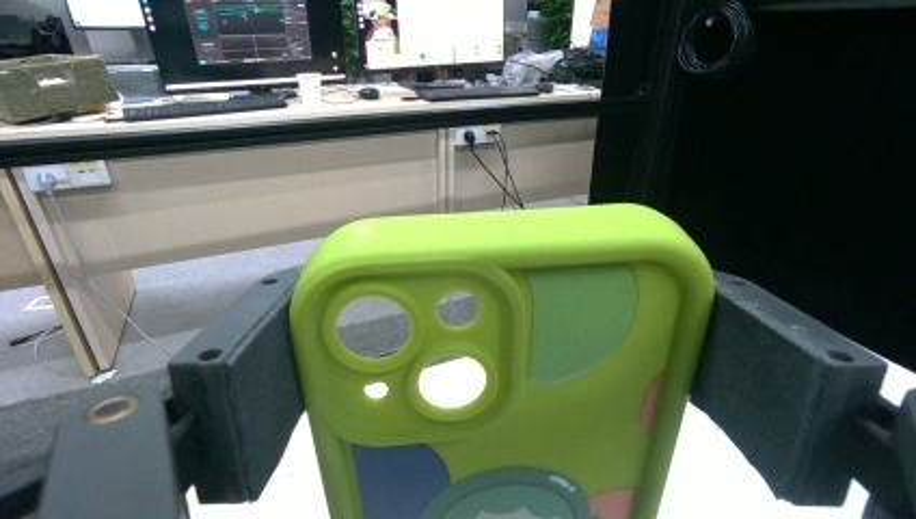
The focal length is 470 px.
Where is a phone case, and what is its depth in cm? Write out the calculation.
Position in the image: (497, 396)
Opposite edges: (297, 361), (696, 361)
Apparent span = 696 - 297 = 399 px
Actual span ~ 7.2 cm
Distance from the camera = focal length * actual span / apparent span = 470 * 7.2 / 399 = 8.5 cm
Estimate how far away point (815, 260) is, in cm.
108.8
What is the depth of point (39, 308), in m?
1.881
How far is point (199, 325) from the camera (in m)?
1.794
